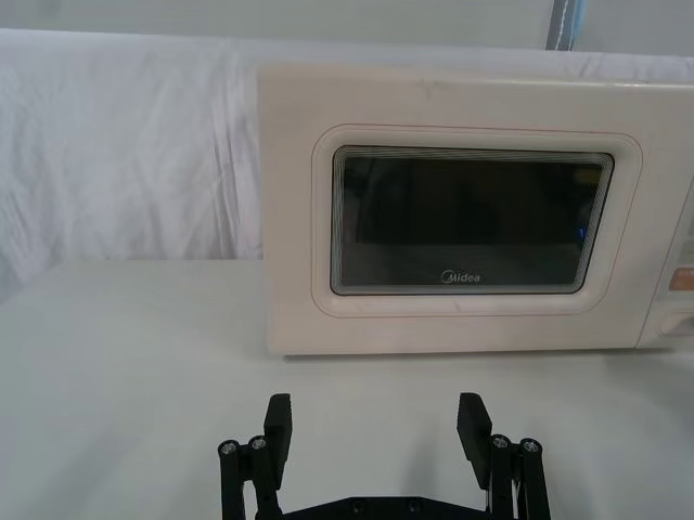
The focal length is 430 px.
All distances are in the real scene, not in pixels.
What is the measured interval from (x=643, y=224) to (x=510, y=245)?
11.5 cm

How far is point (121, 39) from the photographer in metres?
0.57

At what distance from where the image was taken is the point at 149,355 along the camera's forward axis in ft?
1.31

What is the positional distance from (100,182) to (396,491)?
591 millimetres

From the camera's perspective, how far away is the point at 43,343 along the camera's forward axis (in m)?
0.41

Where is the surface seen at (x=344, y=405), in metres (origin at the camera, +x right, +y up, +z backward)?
(-0.005, -0.116, -0.344)

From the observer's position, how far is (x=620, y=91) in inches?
12.48

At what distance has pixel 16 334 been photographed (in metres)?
0.42

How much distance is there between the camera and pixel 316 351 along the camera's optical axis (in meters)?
0.38

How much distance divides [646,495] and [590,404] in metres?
0.08

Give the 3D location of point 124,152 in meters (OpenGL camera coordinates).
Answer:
(-0.325, 0.157, -0.615)

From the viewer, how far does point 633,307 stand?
39.3 centimetres

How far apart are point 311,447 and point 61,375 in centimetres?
23.5

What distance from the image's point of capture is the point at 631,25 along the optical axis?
859mm

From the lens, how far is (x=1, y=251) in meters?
0.64

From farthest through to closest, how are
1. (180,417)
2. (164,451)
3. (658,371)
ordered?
(658,371), (180,417), (164,451)

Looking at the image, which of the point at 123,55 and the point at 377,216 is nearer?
the point at 377,216

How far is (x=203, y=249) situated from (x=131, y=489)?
44.7 cm

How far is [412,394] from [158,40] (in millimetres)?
561

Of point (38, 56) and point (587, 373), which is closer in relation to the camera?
point (587, 373)

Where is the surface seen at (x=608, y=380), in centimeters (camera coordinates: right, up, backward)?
(23.1, -10.7, -38.1)

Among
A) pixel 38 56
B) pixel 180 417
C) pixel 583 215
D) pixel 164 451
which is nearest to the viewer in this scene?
pixel 164 451

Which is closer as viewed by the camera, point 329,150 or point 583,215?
point 329,150
